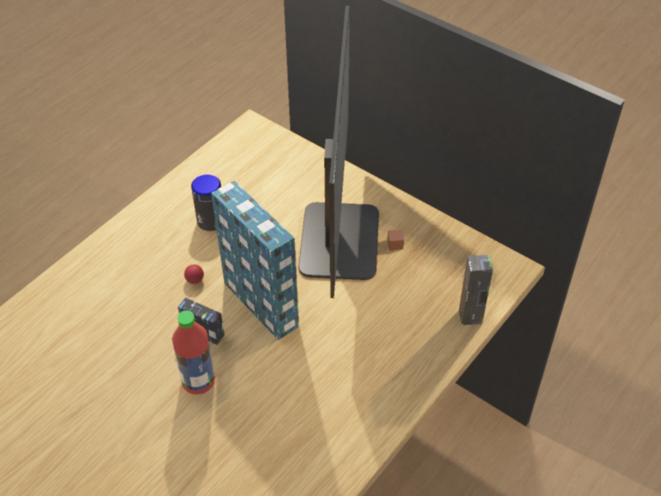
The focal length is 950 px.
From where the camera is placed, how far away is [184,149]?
141.93 inches

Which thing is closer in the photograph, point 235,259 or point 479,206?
point 235,259

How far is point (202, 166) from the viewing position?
227.0cm

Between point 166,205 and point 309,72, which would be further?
point 309,72

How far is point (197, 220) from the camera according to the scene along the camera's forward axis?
2125 millimetres

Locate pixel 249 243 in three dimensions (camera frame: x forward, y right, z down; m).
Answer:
(1.791, -0.152, -0.009)

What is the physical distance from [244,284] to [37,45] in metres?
2.53

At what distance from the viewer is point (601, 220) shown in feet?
11.01

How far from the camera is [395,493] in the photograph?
2.67m

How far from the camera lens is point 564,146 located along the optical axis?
2036 millimetres

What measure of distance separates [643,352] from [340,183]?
1547 mm

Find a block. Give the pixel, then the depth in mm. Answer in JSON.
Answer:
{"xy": [395, 240], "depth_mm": 2071}

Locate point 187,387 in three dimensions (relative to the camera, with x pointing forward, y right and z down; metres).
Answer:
(1.839, -0.276, 0.270)

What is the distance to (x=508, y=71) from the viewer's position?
6.580ft

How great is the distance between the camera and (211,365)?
1.83m

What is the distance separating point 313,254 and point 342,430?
435 mm

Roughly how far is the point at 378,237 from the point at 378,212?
0.08m

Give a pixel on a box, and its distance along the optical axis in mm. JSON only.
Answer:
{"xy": [257, 259], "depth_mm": 1800}

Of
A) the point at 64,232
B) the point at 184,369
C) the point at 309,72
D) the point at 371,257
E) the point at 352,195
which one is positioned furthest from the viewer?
the point at 64,232
